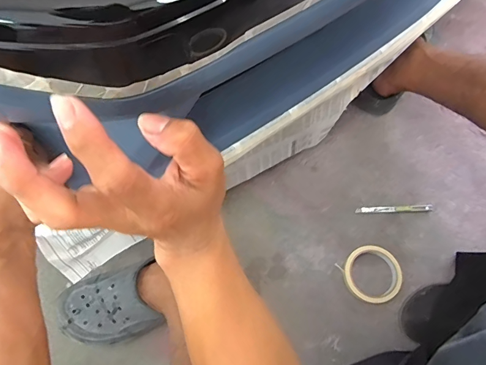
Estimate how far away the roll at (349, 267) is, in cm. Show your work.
Edge pixels: (353, 250), (393, 298)
Real size parallel to the image plane ≈ 10.9 cm
Size in pixels = √((393 - 353)² + (298 - 250)²) = 62 px
Focal length ≈ 370 px
Distance from the camera = focal length × real size / size in pixels = 370 × 10.9 / 62 = 65.0 cm
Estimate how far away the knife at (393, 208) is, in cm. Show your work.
Edge pixels: (355, 210), (432, 207)
Real size parallel to the image plane ≈ 14.7 cm
Size in pixels = √((432 - 355)² + (210 - 207)²) = 77 px
Distance from the camera = focal length × real size / size in pixels = 370 × 14.7 / 77 = 70.6 cm
